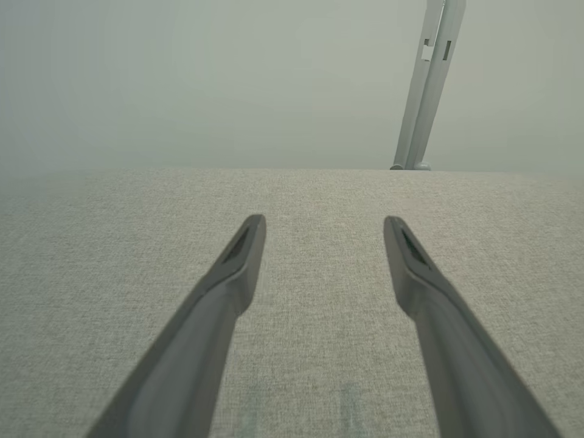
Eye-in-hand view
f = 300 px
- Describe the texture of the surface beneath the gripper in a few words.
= fine, flecked, fabric-like weave
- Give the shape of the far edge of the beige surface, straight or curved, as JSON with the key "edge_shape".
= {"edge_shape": "straight"}
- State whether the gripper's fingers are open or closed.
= The gripper's fingers are open.
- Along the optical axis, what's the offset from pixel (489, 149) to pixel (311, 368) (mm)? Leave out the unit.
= -499
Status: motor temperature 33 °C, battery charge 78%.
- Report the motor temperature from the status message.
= 33 °C
